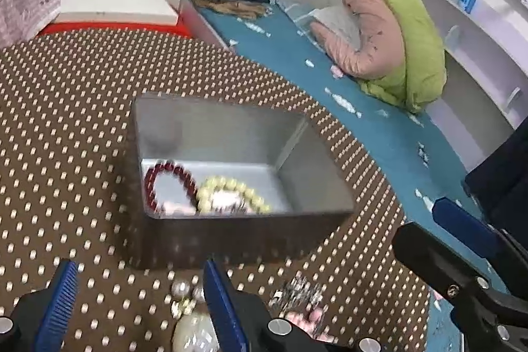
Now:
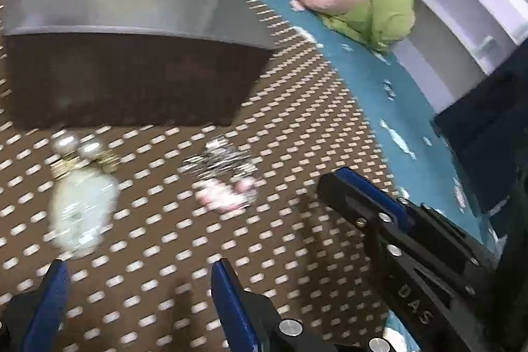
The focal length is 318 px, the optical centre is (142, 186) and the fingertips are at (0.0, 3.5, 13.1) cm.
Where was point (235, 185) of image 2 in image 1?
[309, 315]
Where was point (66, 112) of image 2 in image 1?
[176, 255]
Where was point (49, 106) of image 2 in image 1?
[163, 250]
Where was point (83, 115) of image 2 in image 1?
[189, 257]
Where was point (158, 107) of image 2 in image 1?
[249, 247]
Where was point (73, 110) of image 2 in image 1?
[181, 253]
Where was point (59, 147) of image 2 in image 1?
[175, 291]
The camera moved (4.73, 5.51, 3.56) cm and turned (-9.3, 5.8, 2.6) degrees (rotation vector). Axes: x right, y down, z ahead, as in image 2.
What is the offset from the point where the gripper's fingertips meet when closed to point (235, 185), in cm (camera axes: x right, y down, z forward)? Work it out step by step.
Match in image 1: (309, 315)
Lens distortion: too large to triangulate
Depth by eye ≈ 18.2 cm
Right of the camera ≈ 5.5 cm
Down from the camera ≈ 0.0 cm
Offset = (right, down, depth) − fingertips = (5.5, 0.0, 18.2) − (0.0, 3.5, 13.1) = (5.5, -3.5, 5.1) cm
If I closed now, would that point be between the fingertips? no
